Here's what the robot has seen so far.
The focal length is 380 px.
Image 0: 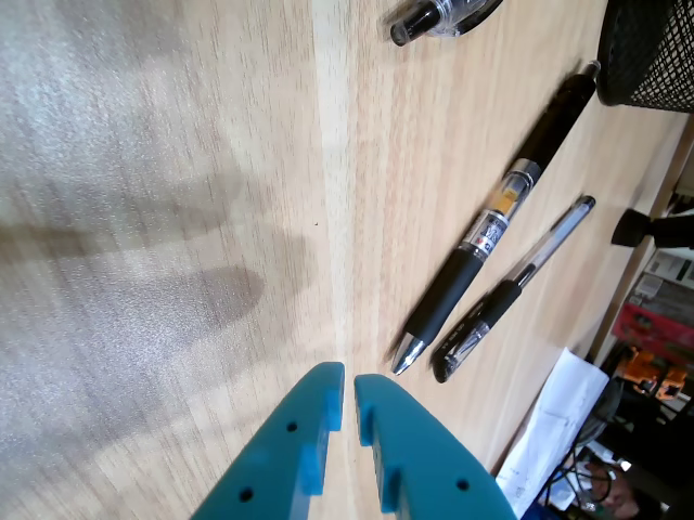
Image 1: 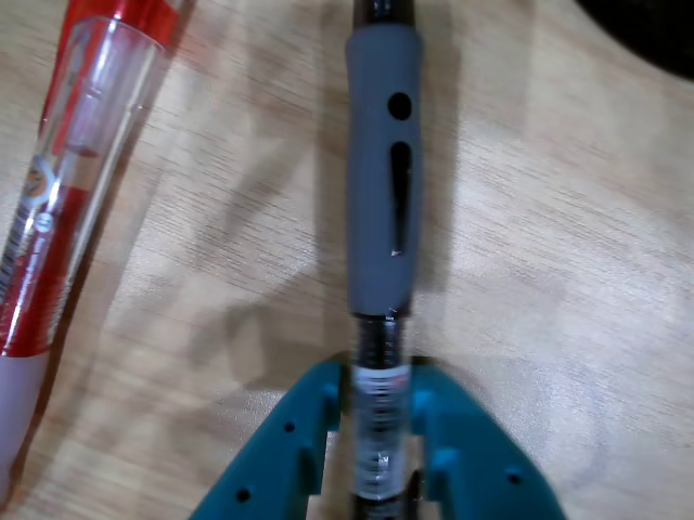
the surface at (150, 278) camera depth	137mm
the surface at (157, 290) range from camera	137mm
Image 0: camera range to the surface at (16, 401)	106mm
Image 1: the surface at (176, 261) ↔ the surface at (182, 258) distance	3mm
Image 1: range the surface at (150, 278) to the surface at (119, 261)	13mm
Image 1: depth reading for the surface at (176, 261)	135mm
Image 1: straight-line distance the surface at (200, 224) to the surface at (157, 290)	29mm
